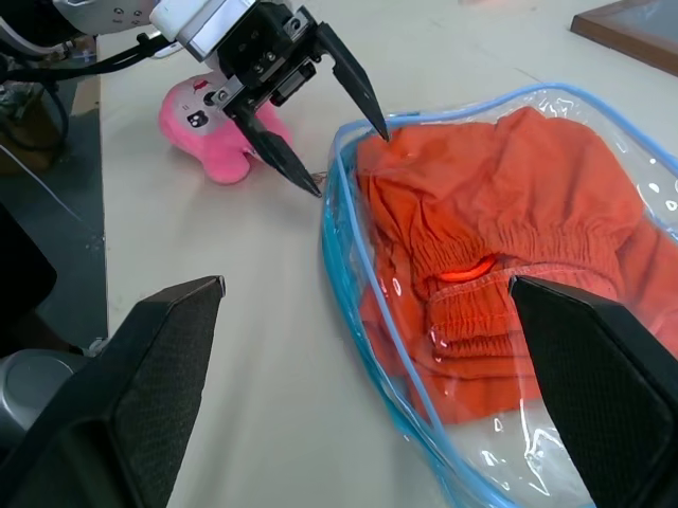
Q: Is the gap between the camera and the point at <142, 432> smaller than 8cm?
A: Yes.
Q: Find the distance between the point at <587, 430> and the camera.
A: 7.3cm.
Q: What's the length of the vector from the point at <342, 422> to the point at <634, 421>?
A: 15.1cm.
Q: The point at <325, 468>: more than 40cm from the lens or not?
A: No.
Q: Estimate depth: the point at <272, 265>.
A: 26.6cm.
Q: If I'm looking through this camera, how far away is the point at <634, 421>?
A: 6.1cm.
